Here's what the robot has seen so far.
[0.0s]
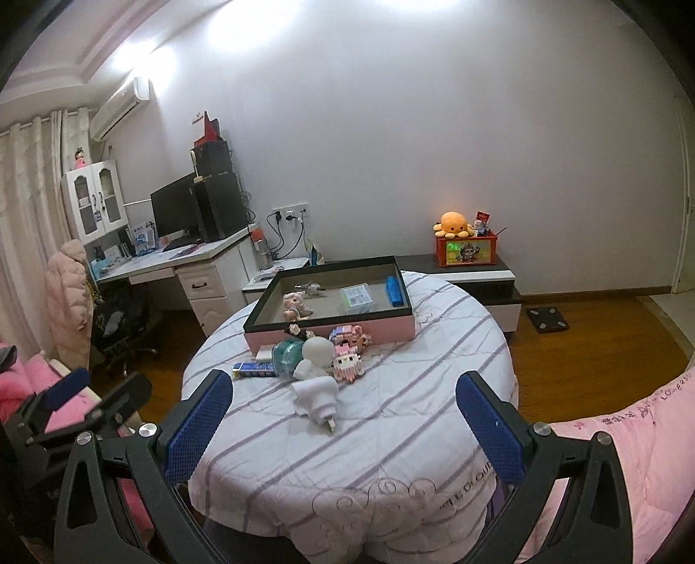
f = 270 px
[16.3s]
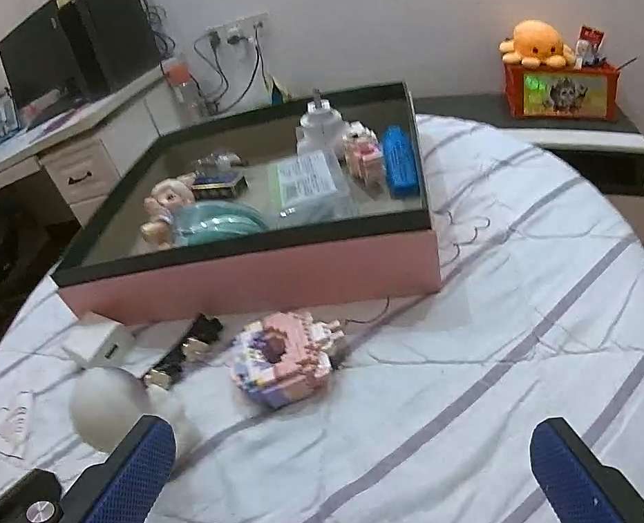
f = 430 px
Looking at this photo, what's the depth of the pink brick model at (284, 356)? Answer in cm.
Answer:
21.4 cm
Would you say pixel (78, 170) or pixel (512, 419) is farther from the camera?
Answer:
pixel (78, 170)
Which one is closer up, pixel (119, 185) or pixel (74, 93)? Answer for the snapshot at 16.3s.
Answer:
pixel (119, 185)
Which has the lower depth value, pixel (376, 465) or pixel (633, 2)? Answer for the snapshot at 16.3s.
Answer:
pixel (376, 465)
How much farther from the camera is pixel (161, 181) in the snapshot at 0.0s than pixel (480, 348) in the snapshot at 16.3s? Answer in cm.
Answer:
140.7 cm
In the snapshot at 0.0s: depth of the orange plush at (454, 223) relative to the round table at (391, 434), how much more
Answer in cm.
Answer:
96.2 cm
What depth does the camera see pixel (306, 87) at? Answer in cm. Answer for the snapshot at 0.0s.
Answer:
117.7 cm
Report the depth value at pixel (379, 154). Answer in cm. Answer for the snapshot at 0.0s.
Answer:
132.0 cm
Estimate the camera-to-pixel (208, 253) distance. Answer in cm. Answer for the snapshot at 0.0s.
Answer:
121.5 cm
